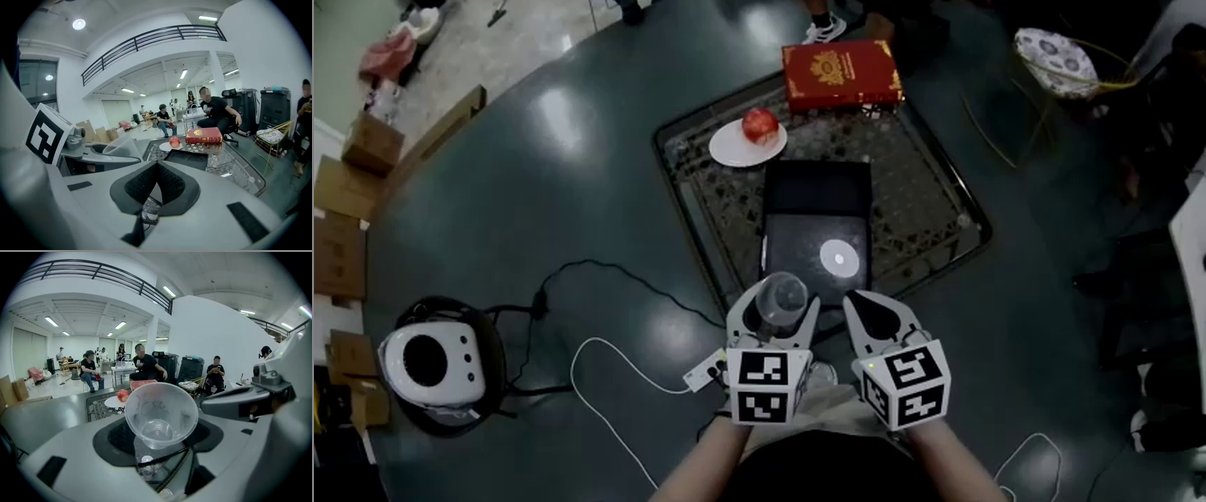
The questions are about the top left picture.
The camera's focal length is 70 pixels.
- From this vantage point, how far off is the point at column 160, row 123, in meters?
- 2.33 m
- From this vantage point, how far off is the point at column 219, row 126, in meters?
- 0.91 m
- From this vantage point, how far off is the point at column 126, row 97, in meters?
- 6.26 m
